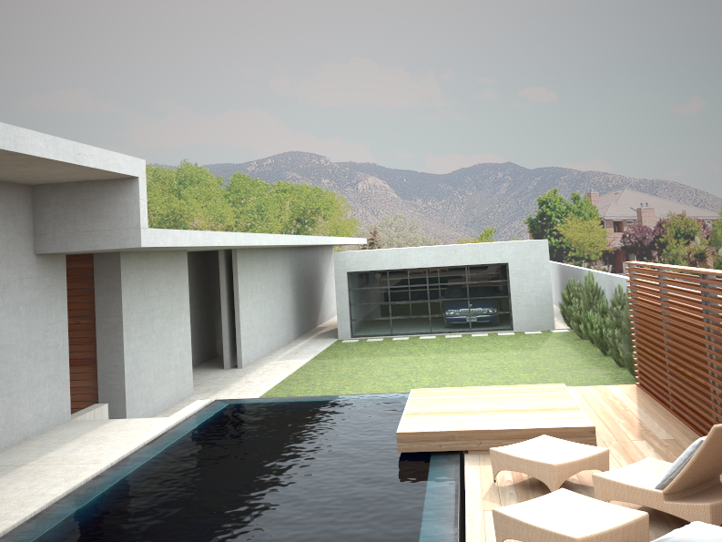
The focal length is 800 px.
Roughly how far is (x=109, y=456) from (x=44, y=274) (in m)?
2.98

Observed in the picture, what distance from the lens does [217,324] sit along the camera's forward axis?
76.6 feet

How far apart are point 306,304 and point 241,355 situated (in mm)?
8687

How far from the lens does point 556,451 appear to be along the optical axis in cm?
736

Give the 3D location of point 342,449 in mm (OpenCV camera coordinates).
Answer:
(-201, 1927, 9021)

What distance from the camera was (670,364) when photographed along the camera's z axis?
9872 millimetres

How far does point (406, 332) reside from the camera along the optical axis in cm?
2604

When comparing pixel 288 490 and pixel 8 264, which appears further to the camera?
pixel 8 264

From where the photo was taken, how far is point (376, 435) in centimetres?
958

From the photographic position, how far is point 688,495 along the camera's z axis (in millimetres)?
6155

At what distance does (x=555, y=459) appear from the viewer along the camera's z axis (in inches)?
278

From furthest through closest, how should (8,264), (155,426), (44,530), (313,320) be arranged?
(313,320) → (155,426) → (8,264) → (44,530)

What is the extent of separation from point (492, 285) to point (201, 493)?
744 inches

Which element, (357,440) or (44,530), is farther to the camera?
(357,440)

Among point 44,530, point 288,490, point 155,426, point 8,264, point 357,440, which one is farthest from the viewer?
point 155,426

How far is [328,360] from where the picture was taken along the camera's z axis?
2117 centimetres

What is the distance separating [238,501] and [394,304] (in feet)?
61.8

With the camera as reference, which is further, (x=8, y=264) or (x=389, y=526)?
(x=8, y=264)

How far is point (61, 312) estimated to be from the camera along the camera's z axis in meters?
11.4

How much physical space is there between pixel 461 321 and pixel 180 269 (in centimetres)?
1186

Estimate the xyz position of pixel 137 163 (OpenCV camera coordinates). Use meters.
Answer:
(-2.93, -1.40, 10.40)

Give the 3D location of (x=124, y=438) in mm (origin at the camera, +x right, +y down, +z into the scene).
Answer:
(-2928, 2055, 10187)

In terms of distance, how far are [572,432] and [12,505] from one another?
541cm
